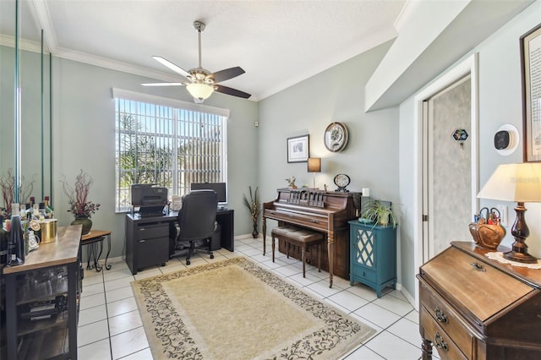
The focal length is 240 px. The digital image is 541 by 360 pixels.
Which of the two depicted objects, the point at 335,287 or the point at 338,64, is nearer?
the point at 335,287

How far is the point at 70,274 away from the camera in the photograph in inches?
65.7

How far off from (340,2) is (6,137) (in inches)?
124

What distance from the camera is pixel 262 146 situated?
17.4ft

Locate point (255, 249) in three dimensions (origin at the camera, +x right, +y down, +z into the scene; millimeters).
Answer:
(-274, 1293, 4453)

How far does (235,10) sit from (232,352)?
10.5 ft

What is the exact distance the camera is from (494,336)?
0.88 meters

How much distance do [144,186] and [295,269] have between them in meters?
2.59

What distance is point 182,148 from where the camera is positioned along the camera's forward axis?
4.51 metres

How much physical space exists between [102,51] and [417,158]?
14.3ft

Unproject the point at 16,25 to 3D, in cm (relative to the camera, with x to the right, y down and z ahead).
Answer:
(-214, -130, 202)

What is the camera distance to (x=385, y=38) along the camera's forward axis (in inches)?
116

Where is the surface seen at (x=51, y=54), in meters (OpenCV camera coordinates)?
(-3.03, -1.74, 3.33)

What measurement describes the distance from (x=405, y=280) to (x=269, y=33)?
335cm

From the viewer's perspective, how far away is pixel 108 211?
3.79 meters

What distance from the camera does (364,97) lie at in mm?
3213

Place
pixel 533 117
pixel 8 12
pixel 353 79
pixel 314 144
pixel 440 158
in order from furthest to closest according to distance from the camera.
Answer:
pixel 314 144 > pixel 353 79 > pixel 440 158 > pixel 8 12 > pixel 533 117

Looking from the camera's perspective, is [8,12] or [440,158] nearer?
[8,12]

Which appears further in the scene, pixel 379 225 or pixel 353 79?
pixel 353 79

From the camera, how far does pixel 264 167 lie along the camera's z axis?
17.2 ft

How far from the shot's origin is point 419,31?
1772 millimetres

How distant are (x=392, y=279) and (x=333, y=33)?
306cm

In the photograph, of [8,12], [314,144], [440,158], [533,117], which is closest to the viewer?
[533,117]
